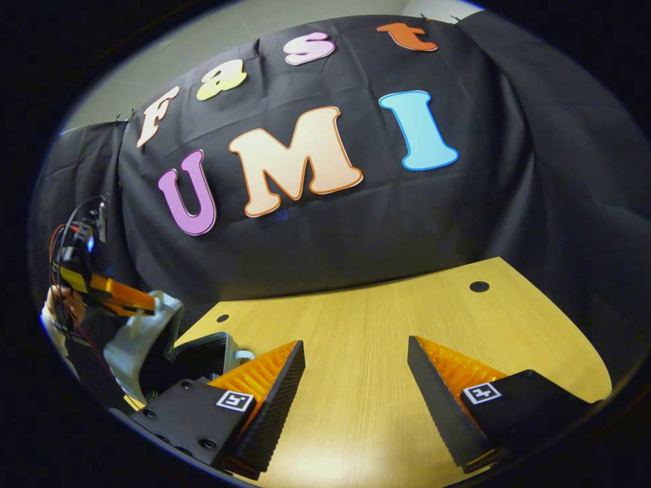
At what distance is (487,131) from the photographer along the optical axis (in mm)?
461

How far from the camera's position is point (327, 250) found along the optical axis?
25.52 inches

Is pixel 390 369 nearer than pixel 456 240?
Yes

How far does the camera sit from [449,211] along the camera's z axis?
0.55m

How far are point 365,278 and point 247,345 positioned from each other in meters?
0.43

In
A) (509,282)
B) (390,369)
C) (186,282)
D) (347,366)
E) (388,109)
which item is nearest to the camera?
(390,369)

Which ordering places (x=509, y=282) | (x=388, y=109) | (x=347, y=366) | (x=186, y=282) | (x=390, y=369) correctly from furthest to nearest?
(x=186, y=282) → (x=388, y=109) → (x=509, y=282) → (x=347, y=366) → (x=390, y=369)

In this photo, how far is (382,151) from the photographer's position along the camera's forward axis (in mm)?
551

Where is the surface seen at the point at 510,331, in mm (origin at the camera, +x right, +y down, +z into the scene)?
(371, 205, 286)

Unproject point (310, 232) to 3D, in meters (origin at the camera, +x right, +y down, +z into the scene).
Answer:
(-0.045, -0.040, 0.636)

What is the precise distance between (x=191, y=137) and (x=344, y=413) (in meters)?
1.05

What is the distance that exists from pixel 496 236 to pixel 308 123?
0.74 meters

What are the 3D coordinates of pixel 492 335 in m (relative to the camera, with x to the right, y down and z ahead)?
(0.333, 0.211, 0.304)

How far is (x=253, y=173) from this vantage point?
613 mm

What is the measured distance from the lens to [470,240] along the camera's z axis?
1.879 ft

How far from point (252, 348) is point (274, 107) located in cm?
84.7

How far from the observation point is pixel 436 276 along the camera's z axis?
595 mm

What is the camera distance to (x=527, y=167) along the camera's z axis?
0.46m

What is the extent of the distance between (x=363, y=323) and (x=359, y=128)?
0.62m

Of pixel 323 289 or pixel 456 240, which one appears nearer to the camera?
pixel 456 240

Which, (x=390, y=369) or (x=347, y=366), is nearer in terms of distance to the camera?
(x=390, y=369)

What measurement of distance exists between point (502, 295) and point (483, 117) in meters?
0.64

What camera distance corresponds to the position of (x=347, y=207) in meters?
0.60
